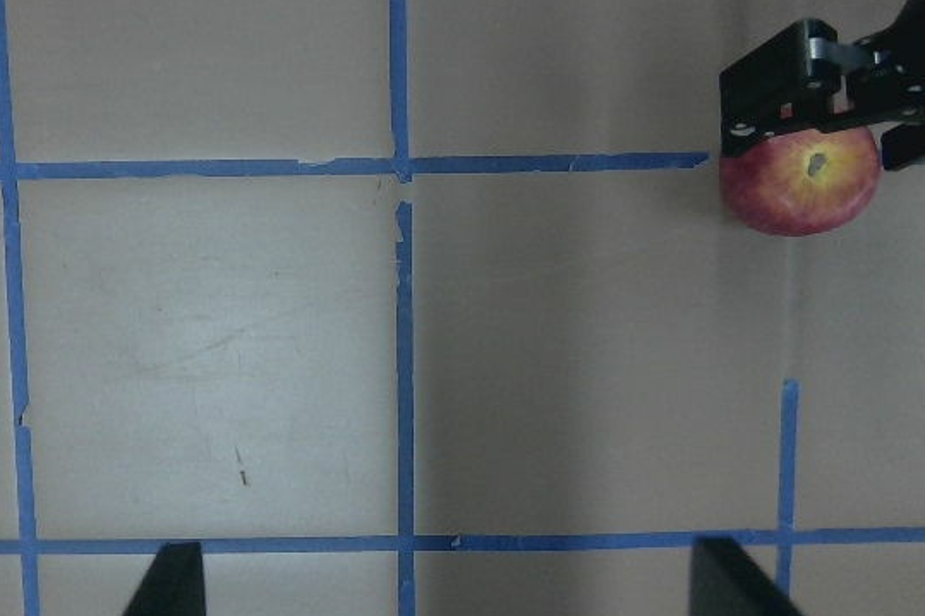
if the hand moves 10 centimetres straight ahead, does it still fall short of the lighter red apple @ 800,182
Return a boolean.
true
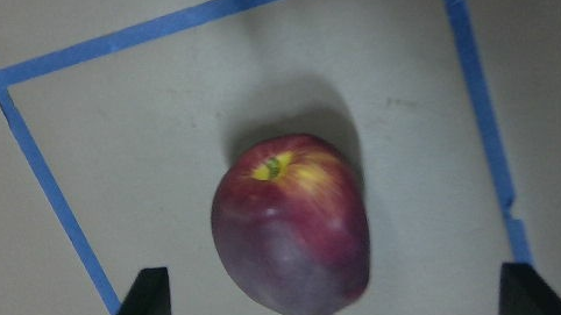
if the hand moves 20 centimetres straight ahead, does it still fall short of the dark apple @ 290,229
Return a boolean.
false
